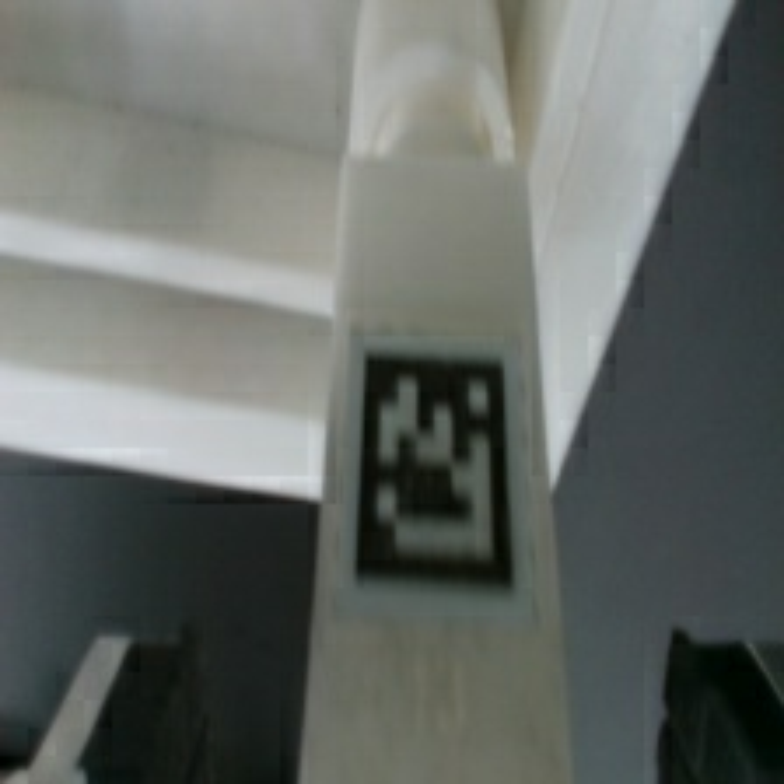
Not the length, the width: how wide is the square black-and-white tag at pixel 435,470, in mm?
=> 24
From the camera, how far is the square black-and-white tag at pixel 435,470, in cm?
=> 7.7
